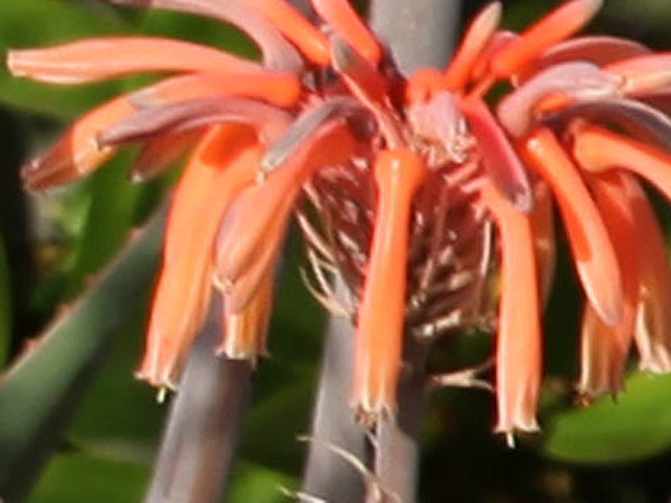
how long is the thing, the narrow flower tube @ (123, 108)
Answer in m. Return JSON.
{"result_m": 0.032}

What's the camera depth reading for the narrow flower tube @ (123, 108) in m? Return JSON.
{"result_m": 0.342}

